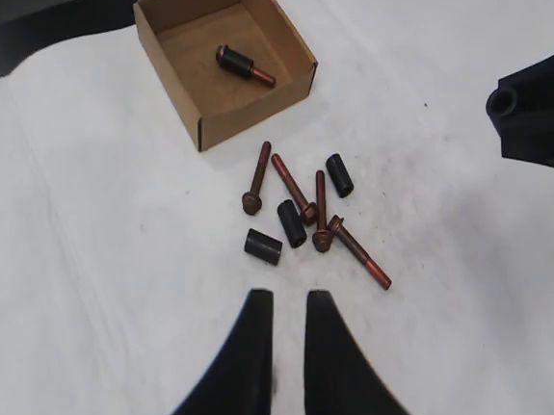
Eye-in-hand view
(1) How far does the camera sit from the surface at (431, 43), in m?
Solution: ~0.524 metres
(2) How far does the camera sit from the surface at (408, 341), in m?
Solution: ~0.361 metres
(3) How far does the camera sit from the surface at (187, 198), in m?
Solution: ~0.394 metres
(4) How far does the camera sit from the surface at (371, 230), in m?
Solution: ~0.402 metres
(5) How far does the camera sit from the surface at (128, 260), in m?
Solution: ~0.362 metres
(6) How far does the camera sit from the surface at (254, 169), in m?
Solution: ~0.411 metres
